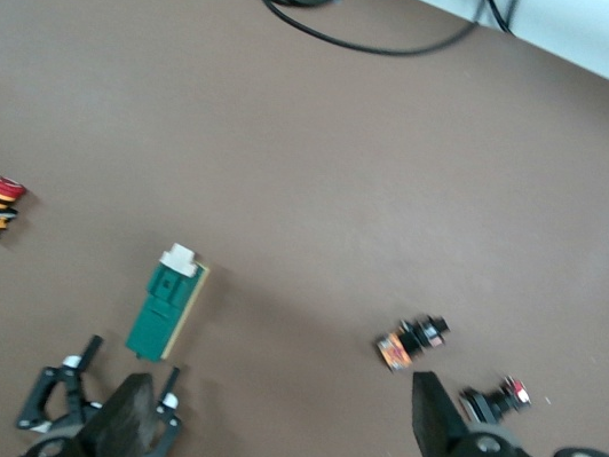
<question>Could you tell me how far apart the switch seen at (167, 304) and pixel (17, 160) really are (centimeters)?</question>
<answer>28.5 centimeters</answer>
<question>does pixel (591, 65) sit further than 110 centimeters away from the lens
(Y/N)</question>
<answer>N</answer>
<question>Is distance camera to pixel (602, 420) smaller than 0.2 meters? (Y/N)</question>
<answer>N</answer>
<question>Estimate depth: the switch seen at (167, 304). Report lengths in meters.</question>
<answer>0.498 meters</answer>
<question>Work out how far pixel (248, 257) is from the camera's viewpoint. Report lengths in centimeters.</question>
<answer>52.6 centimeters</answer>
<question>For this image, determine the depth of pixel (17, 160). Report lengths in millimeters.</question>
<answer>570 millimeters</answer>
